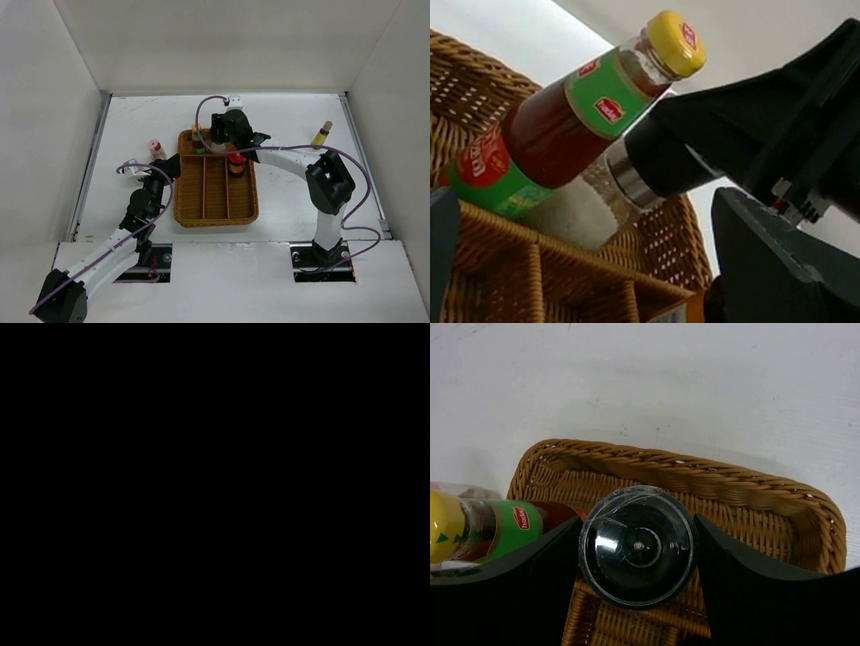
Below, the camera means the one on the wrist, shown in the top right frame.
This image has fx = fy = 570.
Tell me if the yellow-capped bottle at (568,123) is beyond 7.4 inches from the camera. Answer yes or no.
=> Yes
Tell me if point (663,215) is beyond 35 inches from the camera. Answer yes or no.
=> No
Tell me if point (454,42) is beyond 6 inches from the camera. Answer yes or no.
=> Yes
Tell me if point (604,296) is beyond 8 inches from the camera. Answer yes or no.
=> Yes
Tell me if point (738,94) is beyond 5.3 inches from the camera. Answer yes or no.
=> Yes
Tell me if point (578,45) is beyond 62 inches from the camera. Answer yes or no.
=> No
